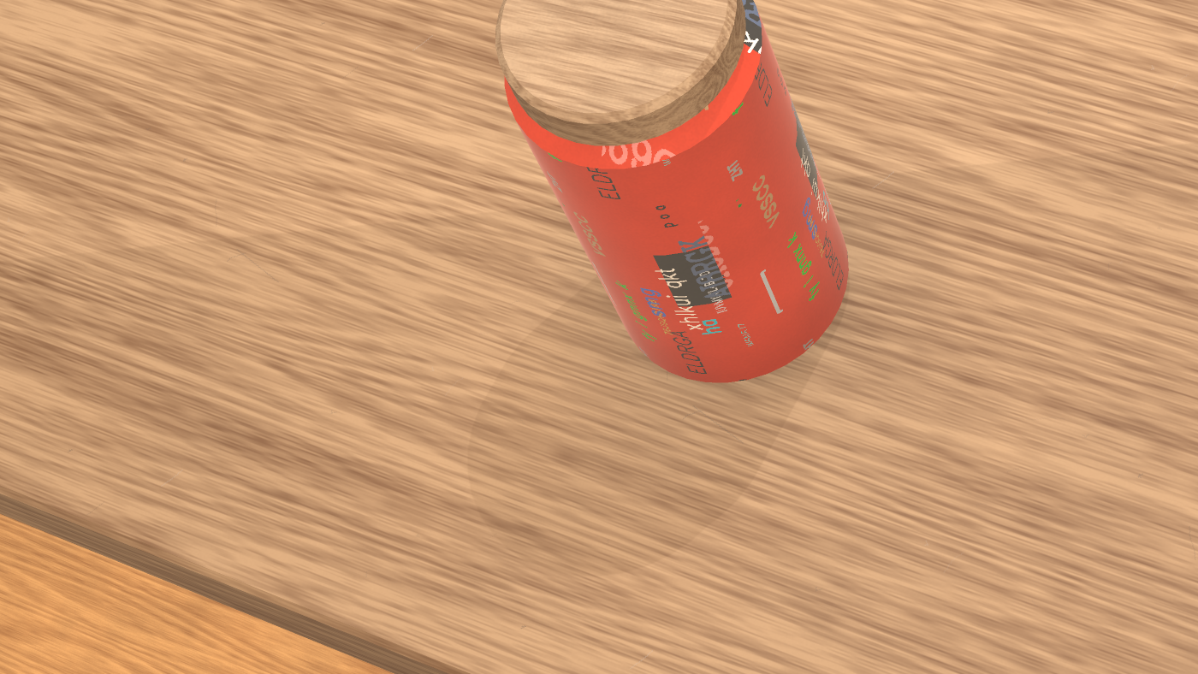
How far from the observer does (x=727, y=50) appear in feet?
2.56

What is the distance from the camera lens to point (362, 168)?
0.98 meters

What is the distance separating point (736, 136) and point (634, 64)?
36mm

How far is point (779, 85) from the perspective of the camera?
81.9 centimetres

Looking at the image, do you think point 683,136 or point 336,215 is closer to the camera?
point 683,136

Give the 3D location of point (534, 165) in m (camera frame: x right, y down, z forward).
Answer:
(-0.021, -0.055, 0.959)

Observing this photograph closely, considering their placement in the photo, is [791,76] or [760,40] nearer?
[760,40]

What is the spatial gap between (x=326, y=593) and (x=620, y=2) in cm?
21.8

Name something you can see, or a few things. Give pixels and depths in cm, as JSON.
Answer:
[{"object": "jar", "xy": [680, 175], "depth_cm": 79.8}]

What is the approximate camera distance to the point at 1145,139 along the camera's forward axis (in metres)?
0.91

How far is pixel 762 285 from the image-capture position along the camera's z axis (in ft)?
2.81

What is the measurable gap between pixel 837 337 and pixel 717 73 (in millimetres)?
143

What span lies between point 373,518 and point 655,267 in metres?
0.14

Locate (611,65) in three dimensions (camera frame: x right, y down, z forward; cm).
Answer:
(0.3, -7.1, 78.4)

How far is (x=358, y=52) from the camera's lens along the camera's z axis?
99.9 centimetres

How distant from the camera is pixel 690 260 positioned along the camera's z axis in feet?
2.73

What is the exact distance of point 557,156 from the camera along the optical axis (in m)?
0.80

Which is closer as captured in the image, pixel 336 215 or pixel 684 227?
pixel 684 227
